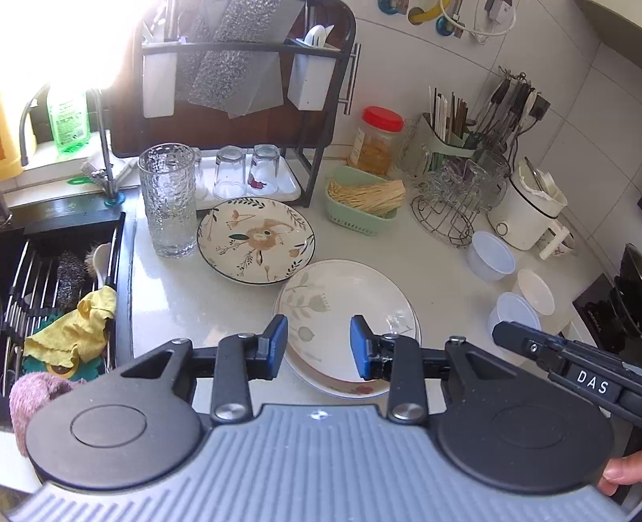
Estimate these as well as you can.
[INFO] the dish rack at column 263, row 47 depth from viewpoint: 31.5cm.
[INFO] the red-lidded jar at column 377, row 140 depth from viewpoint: 59.3cm.
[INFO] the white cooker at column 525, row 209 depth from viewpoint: 59.5cm.
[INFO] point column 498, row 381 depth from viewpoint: 6.5cm.
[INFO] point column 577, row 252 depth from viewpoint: 79.6cm.
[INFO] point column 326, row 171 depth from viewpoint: 66.7cm.
